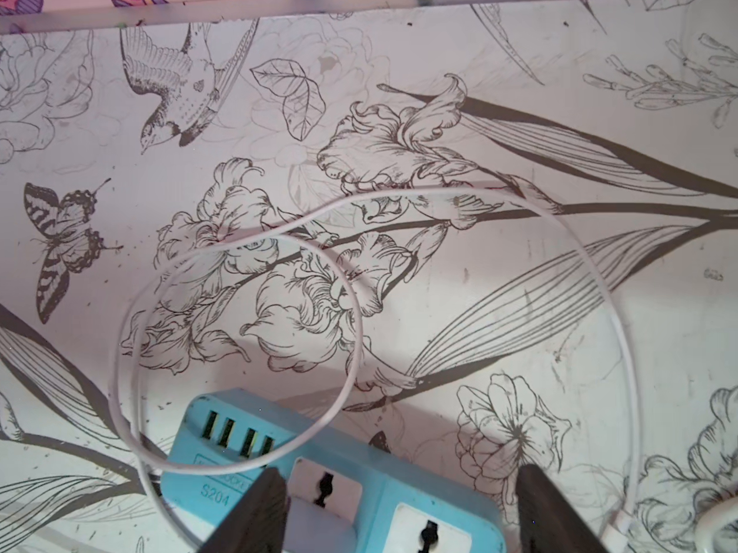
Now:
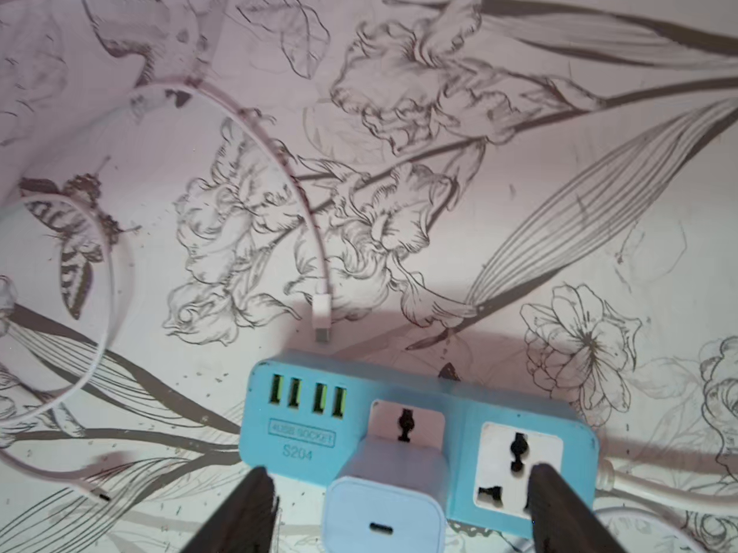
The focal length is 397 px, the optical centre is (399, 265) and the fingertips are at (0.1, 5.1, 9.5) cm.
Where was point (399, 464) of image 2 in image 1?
[308, 529]
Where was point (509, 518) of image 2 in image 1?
out of view
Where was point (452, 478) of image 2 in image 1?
out of view
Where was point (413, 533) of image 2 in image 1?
out of view
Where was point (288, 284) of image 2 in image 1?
[244, 326]
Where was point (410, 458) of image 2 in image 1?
[321, 524]
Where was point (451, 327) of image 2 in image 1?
[389, 395]
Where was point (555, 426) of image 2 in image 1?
[467, 521]
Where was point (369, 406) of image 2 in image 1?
[292, 462]
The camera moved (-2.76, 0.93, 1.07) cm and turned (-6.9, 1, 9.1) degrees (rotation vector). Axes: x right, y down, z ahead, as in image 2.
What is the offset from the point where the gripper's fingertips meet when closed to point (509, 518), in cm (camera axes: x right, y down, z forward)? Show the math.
Match in image 1: out of view, so can't triangulate
Depth: about 16.8 cm
Right of the camera: about 4.7 cm
Down from the camera: about 10.0 cm
Offset = (right, down, depth) - fingertips = (4.7, 10.0, 16.8) - (0.1, 5.1, 9.5) = (4.6, 4.9, 7.3) cm
Between the fingers? no
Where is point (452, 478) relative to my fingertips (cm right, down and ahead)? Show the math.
Match in image 1: out of view, so can't triangulate
Depth: about 17.3 cm
Right of the camera: about 2.3 cm
Down from the camera: about 8.6 cm
Offset = (right, down, depth) - fingertips = (2.3, 8.6, 17.3) - (0.1, 5.1, 9.5) = (2.2, 3.5, 7.8) cm
Between the fingers? no
